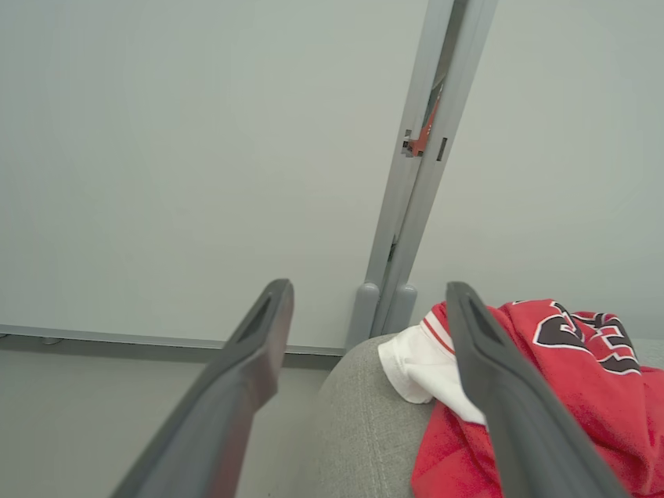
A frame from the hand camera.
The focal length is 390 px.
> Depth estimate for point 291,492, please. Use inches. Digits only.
22.1
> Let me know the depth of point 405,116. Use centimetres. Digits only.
54.1
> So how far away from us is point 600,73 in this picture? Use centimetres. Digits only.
52.6
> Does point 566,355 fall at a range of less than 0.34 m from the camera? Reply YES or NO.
YES.
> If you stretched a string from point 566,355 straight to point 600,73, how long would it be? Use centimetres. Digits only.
49.4
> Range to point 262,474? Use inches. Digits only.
22.8
